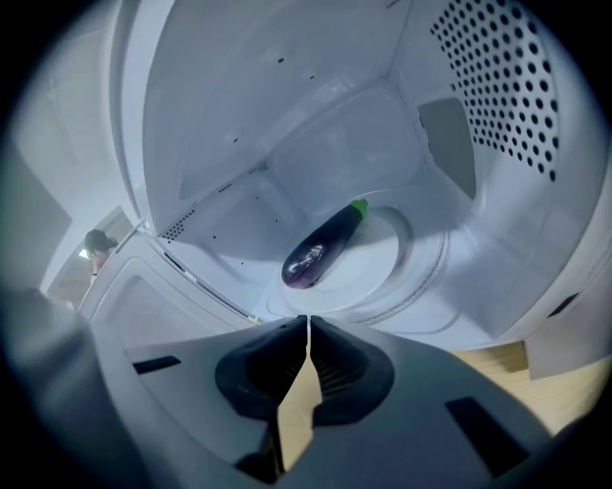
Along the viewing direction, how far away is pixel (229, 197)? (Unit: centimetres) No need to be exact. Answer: 22
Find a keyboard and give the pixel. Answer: no keyboard in view
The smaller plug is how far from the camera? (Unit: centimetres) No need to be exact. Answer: not in this picture
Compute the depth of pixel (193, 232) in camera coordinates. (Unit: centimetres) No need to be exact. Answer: 17
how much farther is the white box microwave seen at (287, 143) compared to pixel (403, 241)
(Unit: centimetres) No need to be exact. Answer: 9
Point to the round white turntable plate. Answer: (382, 260)
